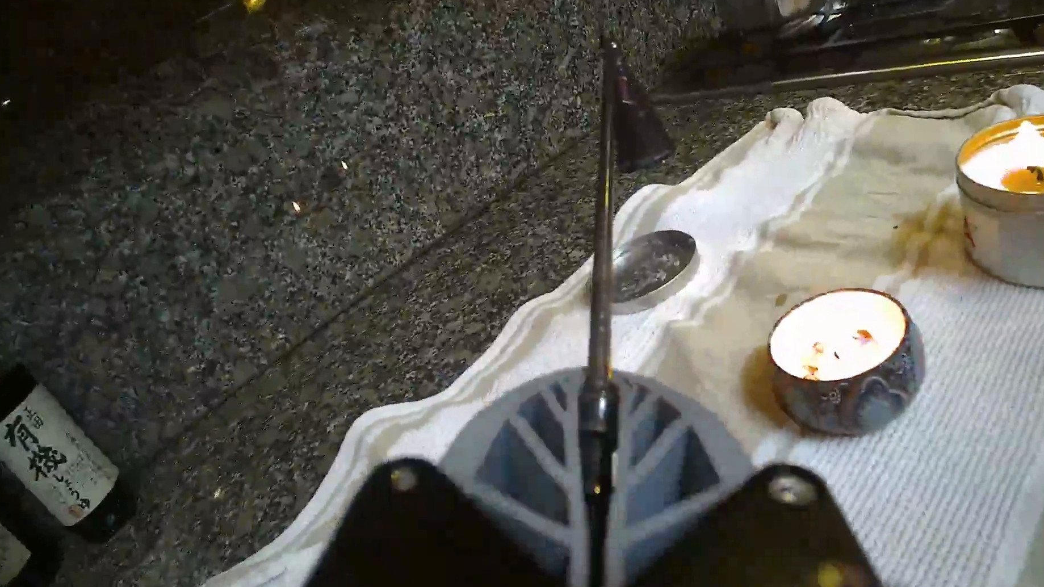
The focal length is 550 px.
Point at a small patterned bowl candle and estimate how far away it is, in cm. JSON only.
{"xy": [845, 347], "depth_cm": 21.4}
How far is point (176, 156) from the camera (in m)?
0.456
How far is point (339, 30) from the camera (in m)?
0.542
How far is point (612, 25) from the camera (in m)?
0.779
